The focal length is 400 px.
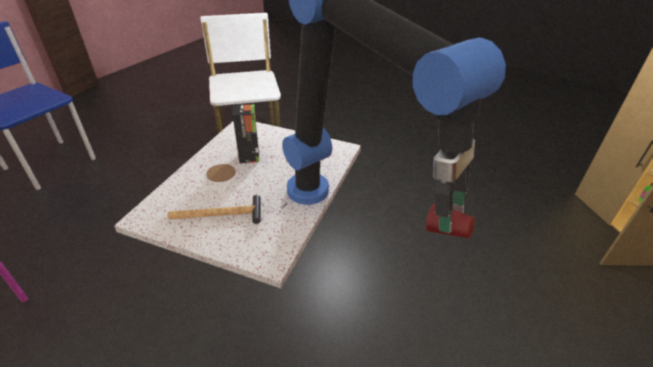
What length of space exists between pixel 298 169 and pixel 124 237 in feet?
4.765

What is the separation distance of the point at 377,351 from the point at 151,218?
1.082m

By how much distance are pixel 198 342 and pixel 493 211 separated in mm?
1779

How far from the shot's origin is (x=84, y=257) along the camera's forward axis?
2.091m

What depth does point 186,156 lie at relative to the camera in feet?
9.212

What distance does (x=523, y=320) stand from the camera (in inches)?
72.79

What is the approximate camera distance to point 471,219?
2.729ft

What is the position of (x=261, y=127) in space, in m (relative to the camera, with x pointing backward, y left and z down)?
(-1.685, 0.274, -0.234)

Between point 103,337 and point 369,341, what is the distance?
1.157m

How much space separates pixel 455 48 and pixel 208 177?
99.4 centimetres

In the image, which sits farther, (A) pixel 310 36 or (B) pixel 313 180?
(B) pixel 313 180

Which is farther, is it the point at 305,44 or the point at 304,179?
the point at 304,179

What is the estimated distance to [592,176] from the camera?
241.0 centimetres

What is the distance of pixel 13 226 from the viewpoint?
2.257m

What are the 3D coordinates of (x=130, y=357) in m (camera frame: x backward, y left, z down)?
(-1.679, 0.821, 0.727)

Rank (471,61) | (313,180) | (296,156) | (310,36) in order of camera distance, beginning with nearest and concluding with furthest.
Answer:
(471,61), (310,36), (296,156), (313,180)

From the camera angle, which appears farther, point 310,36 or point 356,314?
point 356,314

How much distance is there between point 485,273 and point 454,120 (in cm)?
157.5

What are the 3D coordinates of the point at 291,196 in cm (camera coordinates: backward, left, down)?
(-131.7, 11.6, 4.2)

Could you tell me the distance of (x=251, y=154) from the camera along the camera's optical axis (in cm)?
146.5

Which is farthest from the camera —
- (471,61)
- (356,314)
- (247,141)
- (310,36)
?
(356,314)

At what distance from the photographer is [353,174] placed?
8.809 ft

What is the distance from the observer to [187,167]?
145.9 centimetres
